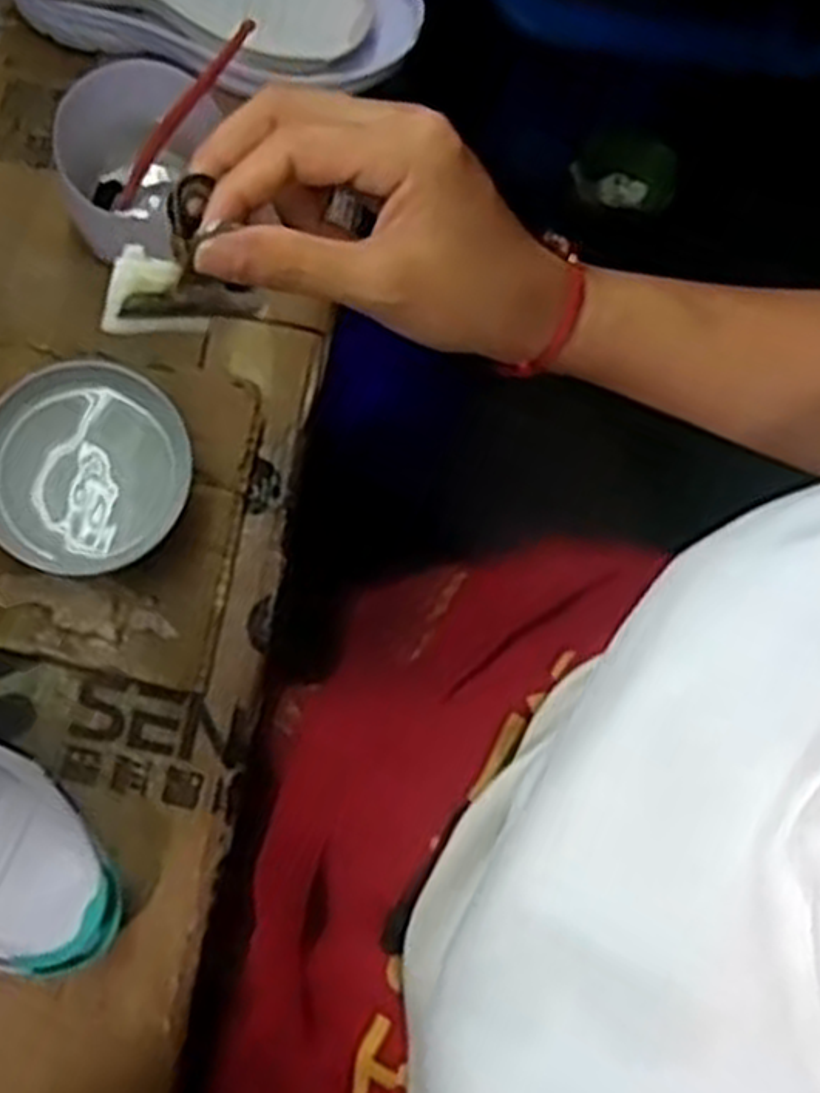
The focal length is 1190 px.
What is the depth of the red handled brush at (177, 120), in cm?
67.1
